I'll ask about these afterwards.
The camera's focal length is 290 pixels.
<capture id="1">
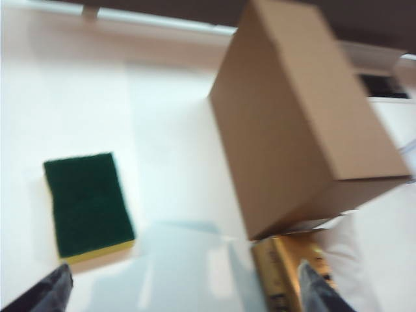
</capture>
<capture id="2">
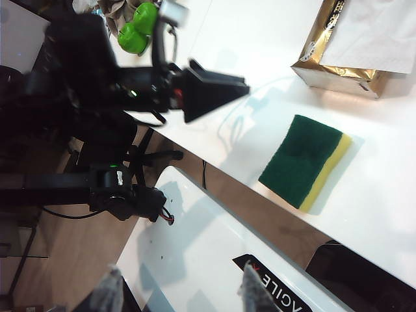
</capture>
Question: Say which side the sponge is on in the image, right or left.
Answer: Right.

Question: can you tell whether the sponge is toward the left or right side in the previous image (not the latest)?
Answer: Left.

